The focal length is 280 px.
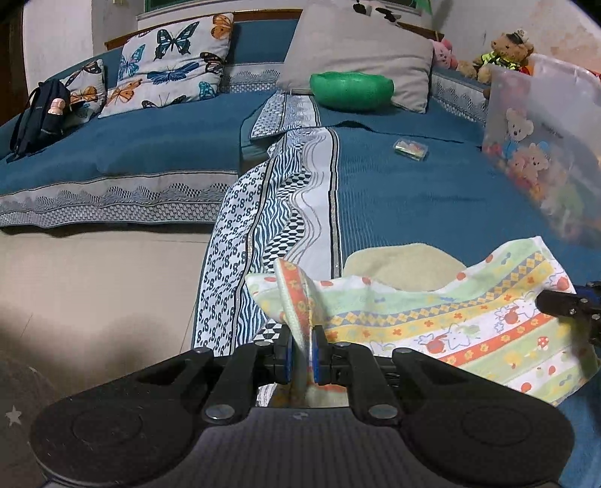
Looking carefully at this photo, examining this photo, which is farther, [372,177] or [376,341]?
[372,177]

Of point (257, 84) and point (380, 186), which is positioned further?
point (257, 84)

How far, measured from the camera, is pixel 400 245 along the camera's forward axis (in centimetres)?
28.3

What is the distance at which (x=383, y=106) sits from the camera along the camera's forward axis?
2.793ft

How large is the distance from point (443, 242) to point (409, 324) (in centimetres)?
15.2

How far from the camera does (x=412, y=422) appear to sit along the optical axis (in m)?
0.053

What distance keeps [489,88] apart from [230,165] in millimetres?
774

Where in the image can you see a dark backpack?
[37, 116]

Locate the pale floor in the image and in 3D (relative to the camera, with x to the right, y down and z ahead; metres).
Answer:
[94,285], at (-0.644, 0.066, 0.689)

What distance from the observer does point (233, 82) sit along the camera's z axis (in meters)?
1.061

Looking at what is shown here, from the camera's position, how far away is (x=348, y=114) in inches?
28.19

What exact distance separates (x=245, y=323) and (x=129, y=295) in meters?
0.612

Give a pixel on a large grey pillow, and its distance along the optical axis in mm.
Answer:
(360, 49), 826 mm

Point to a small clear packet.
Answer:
[410,150]

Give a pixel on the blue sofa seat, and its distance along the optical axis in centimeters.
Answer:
(413, 195), 37.5 centimeters

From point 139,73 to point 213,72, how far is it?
390 mm

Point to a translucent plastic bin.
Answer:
[544,150]

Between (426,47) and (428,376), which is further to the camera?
(426,47)

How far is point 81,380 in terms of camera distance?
0.495 metres

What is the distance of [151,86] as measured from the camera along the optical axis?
92.5cm

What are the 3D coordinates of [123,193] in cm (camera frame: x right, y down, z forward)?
(-55.8, -22.3, 72.0)

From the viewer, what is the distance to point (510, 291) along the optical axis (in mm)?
209

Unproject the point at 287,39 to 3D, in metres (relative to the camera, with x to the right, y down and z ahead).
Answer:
(-0.066, -1.016, 0.955)
